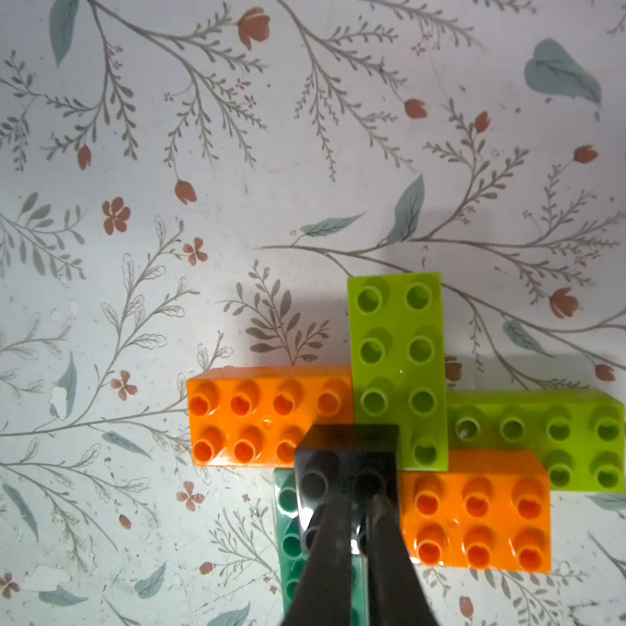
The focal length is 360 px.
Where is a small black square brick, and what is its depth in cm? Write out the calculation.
Location: (347, 458)
Opposite edges: (297, 488), (397, 488)
Span in pixels = 397 - 297 = 100 px
Actual span: about 3.0 cm
Depth = focal length * actual span / span in pixels = 360 * 3.0 / 100 = 10.8 cm
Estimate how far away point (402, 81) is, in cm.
15.3
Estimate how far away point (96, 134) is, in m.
0.177
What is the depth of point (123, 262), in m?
0.180
